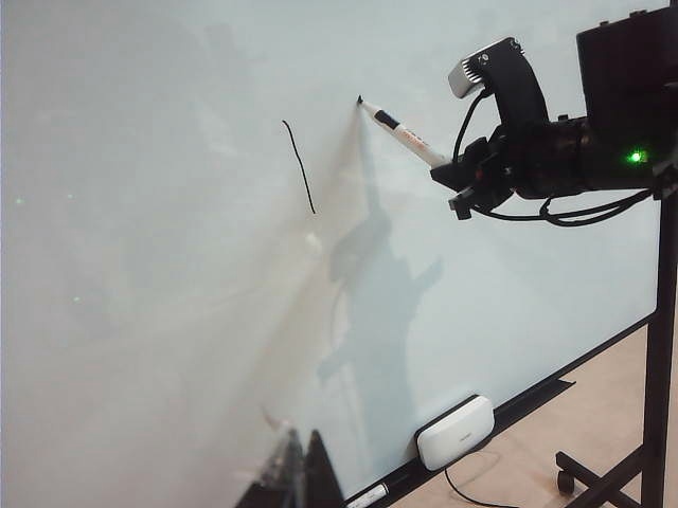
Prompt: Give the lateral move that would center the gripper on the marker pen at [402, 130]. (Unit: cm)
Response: The sideways correction needed to align the end effector with the marker pen at [402, 130] is 6.0 cm to the right.

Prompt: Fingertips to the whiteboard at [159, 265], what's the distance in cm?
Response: Measured from the fingertips, the whiteboard at [159, 265] is 41.0 cm away.

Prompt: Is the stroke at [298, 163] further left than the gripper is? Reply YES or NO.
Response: YES.

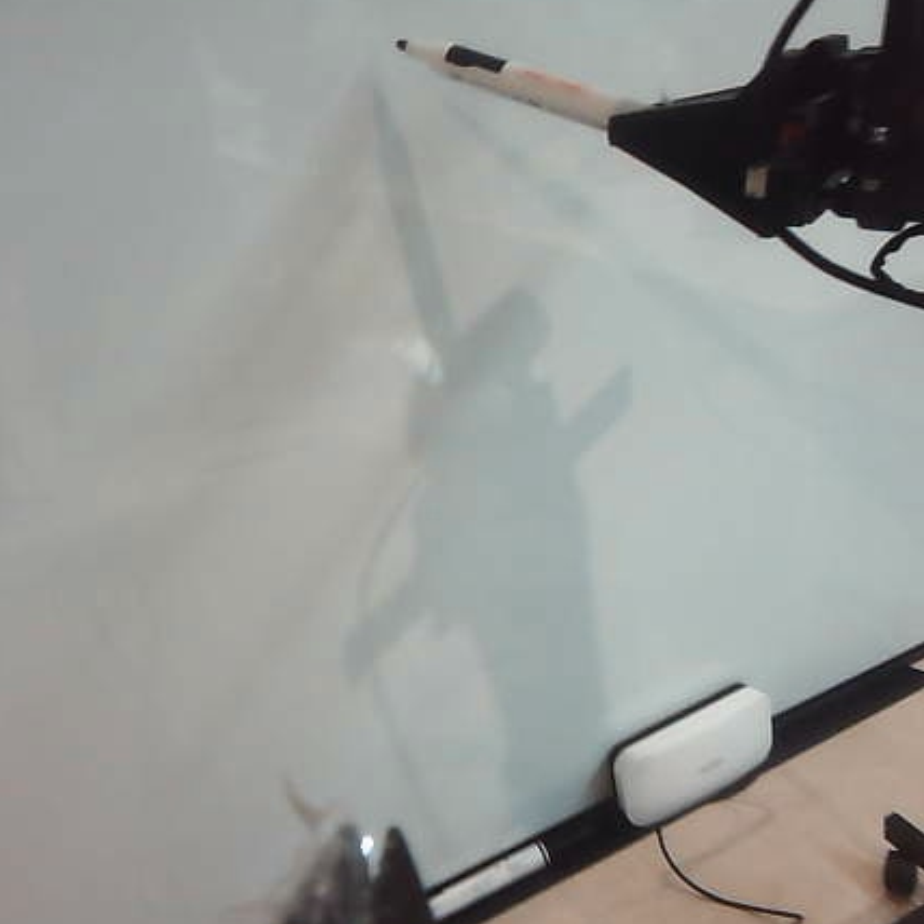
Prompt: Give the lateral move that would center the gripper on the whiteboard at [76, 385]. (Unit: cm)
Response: The sideways correction needed to align the end effector with the whiteboard at [76, 385] is 17.3 cm to the left.

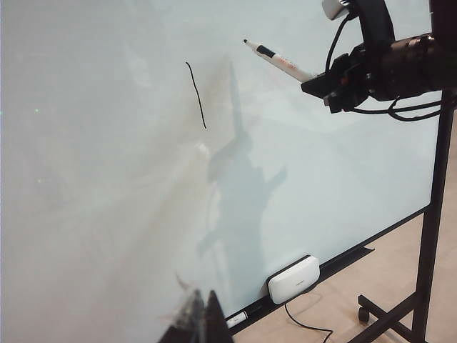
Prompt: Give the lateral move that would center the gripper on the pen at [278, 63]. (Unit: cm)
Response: The sideways correction needed to align the end effector with the pen at [278, 63] is 6.5 cm to the right.

